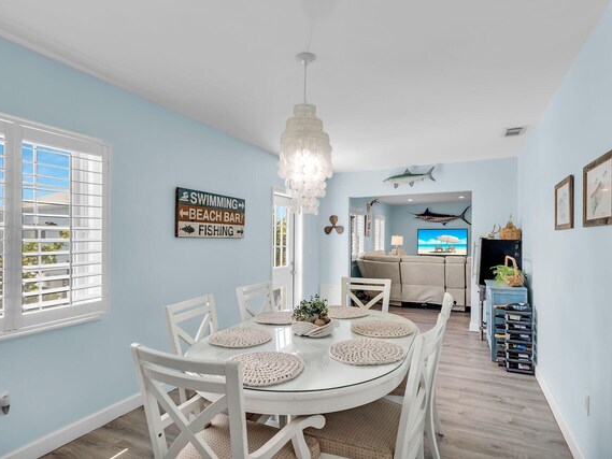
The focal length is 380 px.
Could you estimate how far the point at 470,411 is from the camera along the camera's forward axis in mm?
2847

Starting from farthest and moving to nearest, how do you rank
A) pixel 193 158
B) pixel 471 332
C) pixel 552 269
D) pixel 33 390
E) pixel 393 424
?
pixel 471 332
pixel 193 158
pixel 552 269
pixel 33 390
pixel 393 424

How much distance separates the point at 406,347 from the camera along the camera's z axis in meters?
2.00

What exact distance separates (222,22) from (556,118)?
8.11 ft

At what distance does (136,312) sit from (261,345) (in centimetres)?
142

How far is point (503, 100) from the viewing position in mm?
3039

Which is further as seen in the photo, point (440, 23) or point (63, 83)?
point (63, 83)

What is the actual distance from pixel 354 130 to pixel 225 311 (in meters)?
2.30

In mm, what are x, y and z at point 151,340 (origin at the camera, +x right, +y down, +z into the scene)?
(-1267, 905, 3092)

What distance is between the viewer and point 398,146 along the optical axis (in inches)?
178

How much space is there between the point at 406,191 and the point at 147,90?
401 cm

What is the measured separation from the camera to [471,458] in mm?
2246

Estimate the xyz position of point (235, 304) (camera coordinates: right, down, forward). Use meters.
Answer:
(-0.77, 0.82, 4.13)

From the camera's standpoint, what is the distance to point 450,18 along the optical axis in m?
1.92

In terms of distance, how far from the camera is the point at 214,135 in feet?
12.7

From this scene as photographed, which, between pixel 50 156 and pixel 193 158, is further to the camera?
pixel 193 158

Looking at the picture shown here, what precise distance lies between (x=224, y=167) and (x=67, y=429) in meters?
2.61

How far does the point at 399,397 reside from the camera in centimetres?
203

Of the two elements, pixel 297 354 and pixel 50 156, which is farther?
pixel 50 156

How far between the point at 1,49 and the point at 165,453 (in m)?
2.28

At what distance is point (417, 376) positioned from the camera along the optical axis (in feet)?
4.78

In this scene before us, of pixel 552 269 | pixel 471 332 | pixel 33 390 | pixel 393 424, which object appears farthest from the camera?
pixel 471 332

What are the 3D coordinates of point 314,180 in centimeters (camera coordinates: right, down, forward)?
(5, -30, 233)
